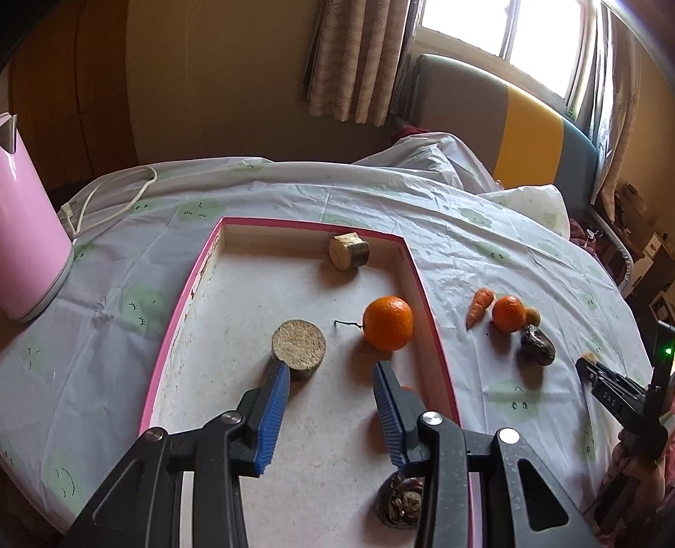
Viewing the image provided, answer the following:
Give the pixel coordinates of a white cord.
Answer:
[125,211]

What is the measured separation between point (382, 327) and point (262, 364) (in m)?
0.087

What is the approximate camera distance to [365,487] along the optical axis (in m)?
0.121

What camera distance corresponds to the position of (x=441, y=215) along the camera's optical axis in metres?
0.360

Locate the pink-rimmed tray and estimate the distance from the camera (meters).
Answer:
[188,298], 0.174 meters

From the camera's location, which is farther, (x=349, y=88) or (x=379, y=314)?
(x=349, y=88)

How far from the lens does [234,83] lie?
0.931 metres

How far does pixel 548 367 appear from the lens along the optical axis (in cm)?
20.6

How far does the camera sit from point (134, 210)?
0.284m

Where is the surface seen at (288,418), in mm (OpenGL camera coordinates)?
(-31, -90, -147)

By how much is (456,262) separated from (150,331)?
0.326 meters

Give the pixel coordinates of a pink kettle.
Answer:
(21, 237)

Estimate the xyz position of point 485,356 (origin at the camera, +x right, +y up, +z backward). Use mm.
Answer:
(137, -72, -209)

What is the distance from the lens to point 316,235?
25.5cm

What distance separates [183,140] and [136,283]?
1.331 m

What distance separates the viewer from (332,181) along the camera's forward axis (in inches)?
14.78

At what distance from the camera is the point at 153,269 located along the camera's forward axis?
0.218 meters

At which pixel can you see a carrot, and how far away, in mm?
(479, 306), 236 mm

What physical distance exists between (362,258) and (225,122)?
1.236 metres

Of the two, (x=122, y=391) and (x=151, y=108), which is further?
(x=151, y=108)

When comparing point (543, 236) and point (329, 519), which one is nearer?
point (329, 519)
